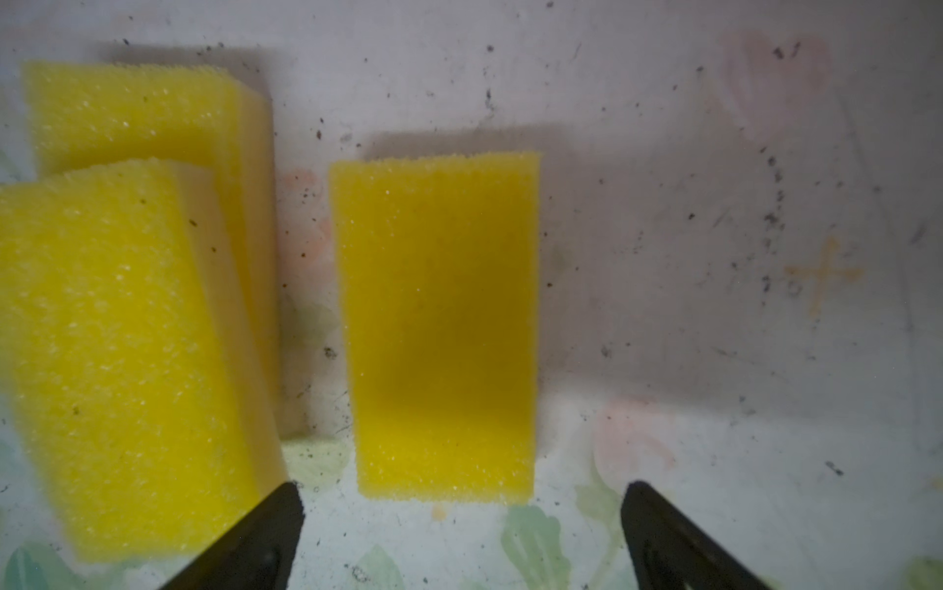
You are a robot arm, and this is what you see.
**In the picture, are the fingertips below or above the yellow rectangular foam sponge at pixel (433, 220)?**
below

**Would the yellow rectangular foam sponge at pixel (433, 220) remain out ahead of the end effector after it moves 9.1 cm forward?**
no

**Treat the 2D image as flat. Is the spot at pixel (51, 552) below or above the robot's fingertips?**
below

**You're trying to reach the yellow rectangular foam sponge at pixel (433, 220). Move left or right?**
left

